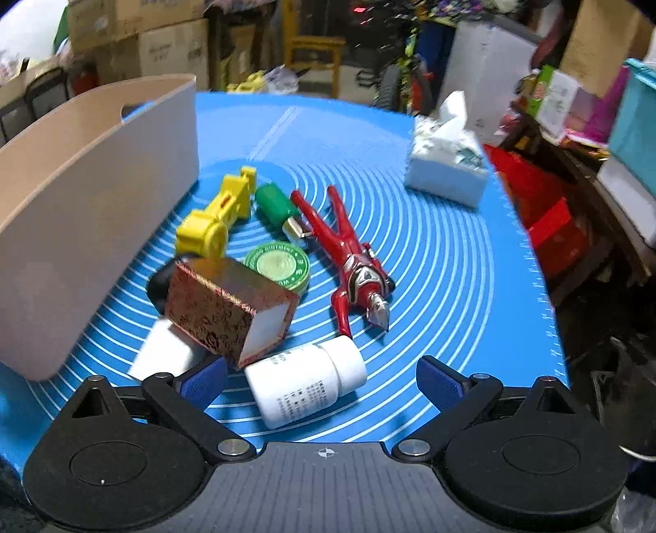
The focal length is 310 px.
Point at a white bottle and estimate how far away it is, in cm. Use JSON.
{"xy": [308, 381], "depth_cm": 14.3}
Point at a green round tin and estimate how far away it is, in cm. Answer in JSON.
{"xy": [279, 267], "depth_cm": 20.8}
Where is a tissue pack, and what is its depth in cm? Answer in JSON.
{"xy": [447, 164], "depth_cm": 28.6}
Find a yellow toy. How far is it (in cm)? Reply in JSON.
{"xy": [217, 217], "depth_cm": 20.8}
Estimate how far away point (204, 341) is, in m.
0.151
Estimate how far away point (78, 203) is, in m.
0.133
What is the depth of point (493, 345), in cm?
20.6
